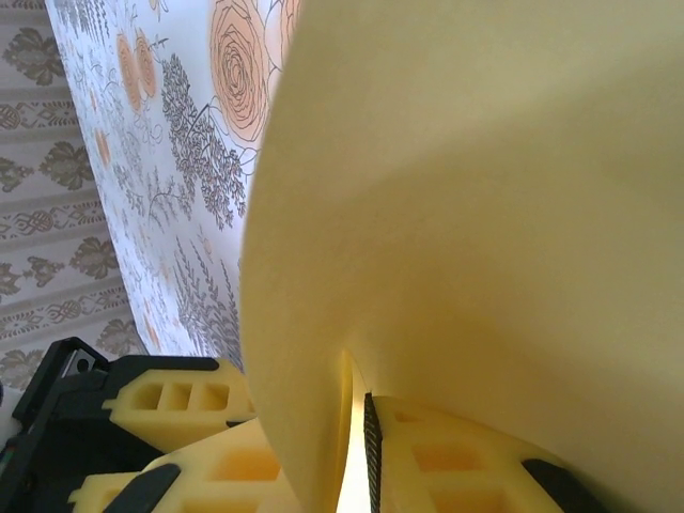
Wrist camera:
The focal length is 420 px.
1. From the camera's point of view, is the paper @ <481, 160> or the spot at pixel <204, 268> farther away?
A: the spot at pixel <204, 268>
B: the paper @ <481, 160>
A
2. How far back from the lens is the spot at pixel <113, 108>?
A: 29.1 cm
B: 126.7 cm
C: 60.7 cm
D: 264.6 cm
A
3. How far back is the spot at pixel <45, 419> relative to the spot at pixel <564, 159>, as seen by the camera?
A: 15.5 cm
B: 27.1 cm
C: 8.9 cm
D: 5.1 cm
C
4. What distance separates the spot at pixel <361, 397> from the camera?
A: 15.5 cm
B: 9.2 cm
B
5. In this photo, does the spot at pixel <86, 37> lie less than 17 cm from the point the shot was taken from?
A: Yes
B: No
B
